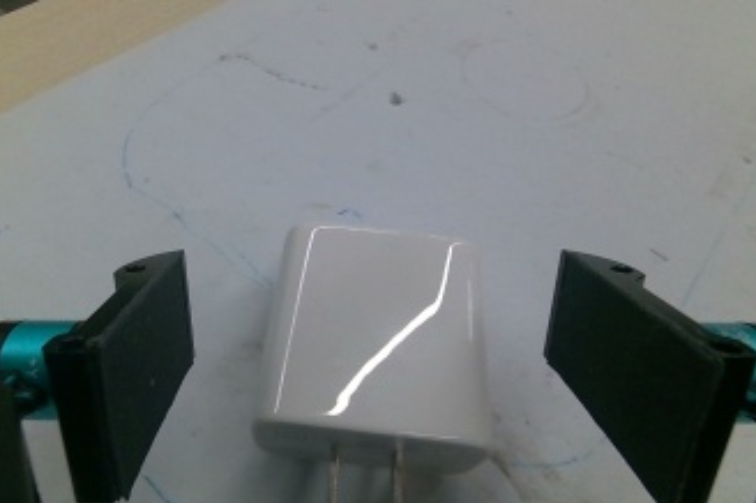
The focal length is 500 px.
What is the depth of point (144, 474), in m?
0.105
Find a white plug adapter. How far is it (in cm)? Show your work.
Location: (374, 398)
Opposite edges: (264, 370), (484, 393)
Size in pixels = sqrt((484 - 264)^2 + (393 - 370)^2) = 221 px
Actual size ≈ 4.4 cm
Distance from the camera = focal length * actual size / size in pixels = 500 * 4.4 / 221 = 10.0 cm
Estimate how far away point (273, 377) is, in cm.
10.0
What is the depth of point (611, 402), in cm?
8.1
